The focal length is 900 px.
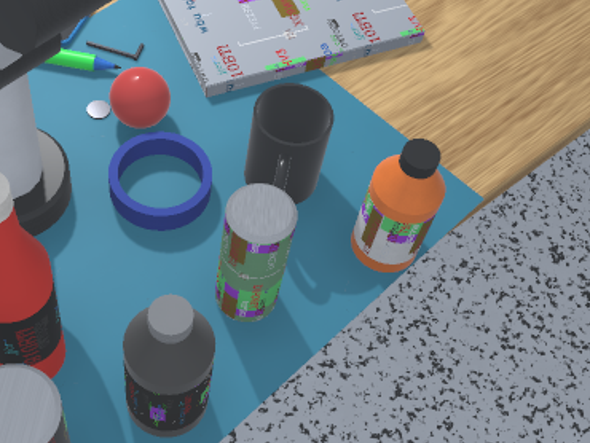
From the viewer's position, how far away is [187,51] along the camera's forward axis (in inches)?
35.71

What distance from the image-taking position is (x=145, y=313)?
24.52 inches

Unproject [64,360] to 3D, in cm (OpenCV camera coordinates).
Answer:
(-18.5, 11.2, 71.6)

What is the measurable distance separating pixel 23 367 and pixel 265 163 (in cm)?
29.1

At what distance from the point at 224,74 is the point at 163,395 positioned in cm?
37.2

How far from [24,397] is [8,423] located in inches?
0.75

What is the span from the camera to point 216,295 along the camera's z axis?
2.478 ft

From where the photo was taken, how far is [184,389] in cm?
61.9

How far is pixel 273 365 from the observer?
0.739 metres

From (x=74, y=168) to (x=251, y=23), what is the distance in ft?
0.800

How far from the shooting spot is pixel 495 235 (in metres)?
1.659

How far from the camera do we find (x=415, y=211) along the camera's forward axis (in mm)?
725

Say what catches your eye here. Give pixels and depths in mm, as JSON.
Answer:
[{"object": "book", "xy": [283, 10], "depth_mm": 940}, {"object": "bottle", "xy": [8, 279], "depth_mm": 572}]

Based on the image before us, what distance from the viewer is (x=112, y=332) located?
2.412ft

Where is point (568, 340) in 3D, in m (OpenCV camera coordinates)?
(0.461, 0.201, 1.561)
